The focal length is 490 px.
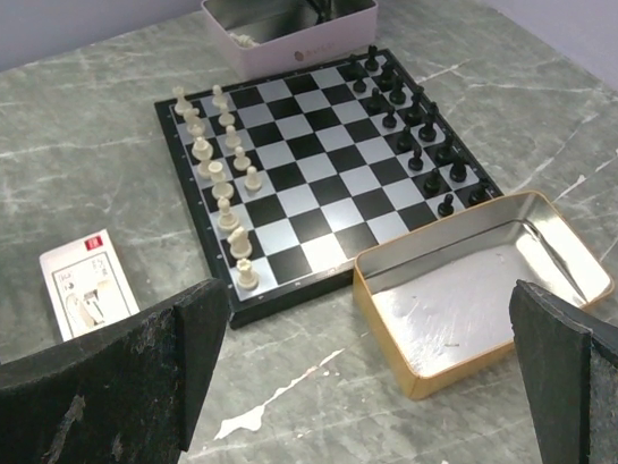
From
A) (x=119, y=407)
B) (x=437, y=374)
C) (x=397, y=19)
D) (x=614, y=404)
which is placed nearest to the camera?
(x=614, y=404)

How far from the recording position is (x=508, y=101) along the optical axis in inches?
22.36

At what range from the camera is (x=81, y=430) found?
3.39 inches

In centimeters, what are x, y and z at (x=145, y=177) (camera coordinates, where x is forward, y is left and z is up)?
(51.7, 15.8, 5.4)

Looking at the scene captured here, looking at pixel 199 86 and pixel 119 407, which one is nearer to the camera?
pixel 119 407

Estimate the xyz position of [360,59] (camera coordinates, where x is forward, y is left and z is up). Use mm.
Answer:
(594, -63, 209)

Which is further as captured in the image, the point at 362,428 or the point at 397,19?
the point at 397,19

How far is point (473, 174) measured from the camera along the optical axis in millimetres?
481

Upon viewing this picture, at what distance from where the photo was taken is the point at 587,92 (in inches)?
22.65

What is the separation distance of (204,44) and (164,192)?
241mm

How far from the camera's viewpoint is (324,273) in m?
0.422

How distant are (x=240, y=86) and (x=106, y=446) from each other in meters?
0.520

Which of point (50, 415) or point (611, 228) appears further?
point (611, 228)

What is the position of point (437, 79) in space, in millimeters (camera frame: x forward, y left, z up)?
(593, -159, 189)

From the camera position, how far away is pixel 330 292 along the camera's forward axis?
16.96 inches

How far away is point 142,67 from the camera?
61.9 centimetres

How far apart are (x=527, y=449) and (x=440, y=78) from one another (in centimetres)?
43.4

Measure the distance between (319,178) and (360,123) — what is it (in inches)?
3.58

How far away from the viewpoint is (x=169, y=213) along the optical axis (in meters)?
0.489

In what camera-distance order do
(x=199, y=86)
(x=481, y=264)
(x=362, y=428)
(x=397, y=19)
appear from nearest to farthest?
1. (x=362, y=428)
2. (x=481, y=264)
3. (x=199, y=86)
4. (x=397, y=19)

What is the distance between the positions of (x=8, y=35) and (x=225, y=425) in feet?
1.730

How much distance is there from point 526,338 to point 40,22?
0.683m

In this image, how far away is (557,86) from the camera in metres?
0.583
